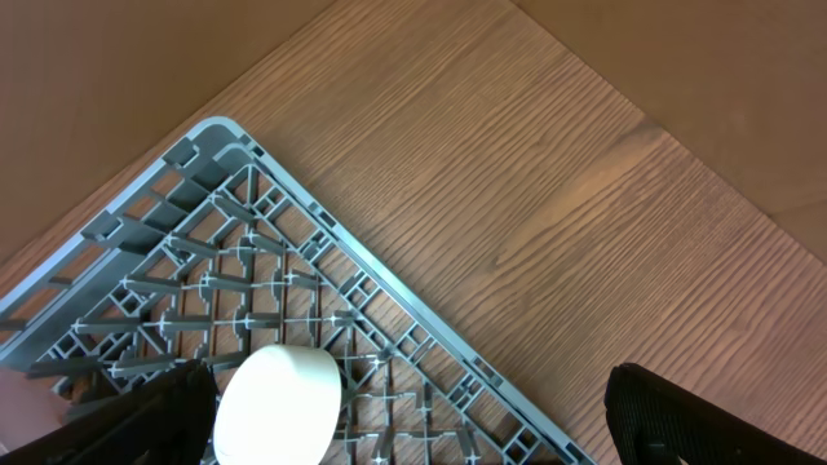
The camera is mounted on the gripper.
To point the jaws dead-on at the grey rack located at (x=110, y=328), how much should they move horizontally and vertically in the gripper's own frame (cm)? left by 28.9 centimetres, down by 18.0 centimetres
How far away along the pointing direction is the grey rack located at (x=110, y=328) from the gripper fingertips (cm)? approx. 25.0 centimetres
